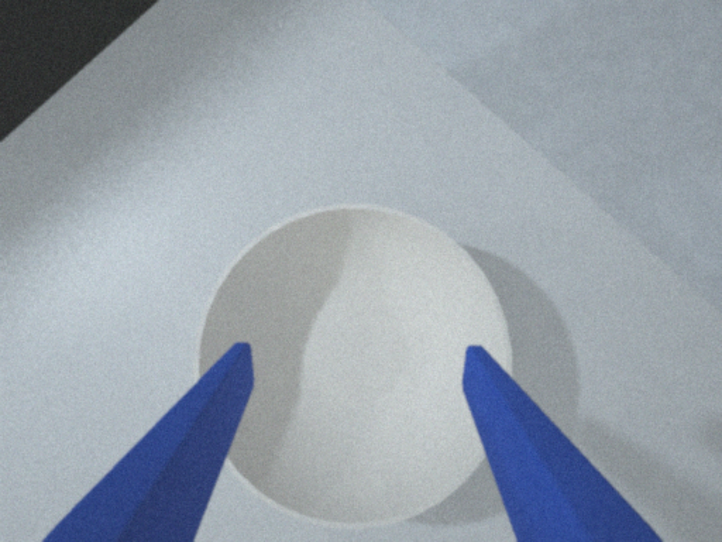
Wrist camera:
Q1. Measure the sideways offset of the bowl at (354, 363) from the jaws. Use mm. A rough figure will do. Say it as you would aloud.
A1. Left four millimetres

Q2. Which side of the fingers is pixel (33, 263) on, and how far over (mm)? A rough figure will do. Say it as you would aloud.
A2. Left two hundred thirty-six millimetres

Q3. Tell me whether pixel (442, 223) sits left of the fingers.
A3. Nope

Q4. How far left or right should I steer the arm to line up with pixel (100, 432) (mm)? A rough figure will do. Say it as you would aloud.
A4. Left one hundred seventy-eight millimetres

Q5. What is the forward (approach-axis) distance from the jaw tips to pixel (100, 432) (mm)? A rough figure will do. Say it as you would aloud.
A5. One hundred three millimetres

